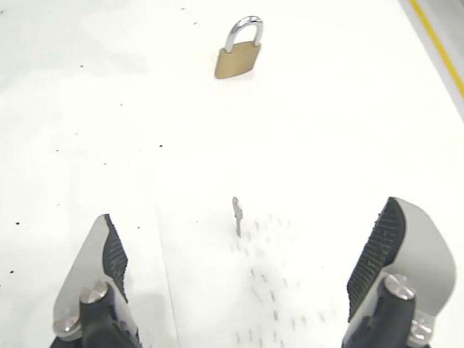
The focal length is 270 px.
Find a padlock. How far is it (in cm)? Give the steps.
Position in the image: (237, 55)
Edge pixels: (229, 77), (253, 15)
Size in the image = √((253 − 229)² + (77 − 15)²) = 66 px
Physical size ≈ 6.1 cm
Depth = focal length × physical size / size in the image = 270 × 6.1 / 66 = 25.0 cm
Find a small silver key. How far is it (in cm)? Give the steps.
Position in the image: (237, 214)
Edge pixels: (235, 197), (240, 231)
Size in the image = √((240 − 235)² + (231 − 197)²) = 34 px
Physical size ≈ 3.0 cm
Depth = focal length × physical size / size in the image = 270 × 3.0 / 34 = 23.8 cm
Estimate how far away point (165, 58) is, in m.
0.268
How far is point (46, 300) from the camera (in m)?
0.182
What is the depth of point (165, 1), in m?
0.292
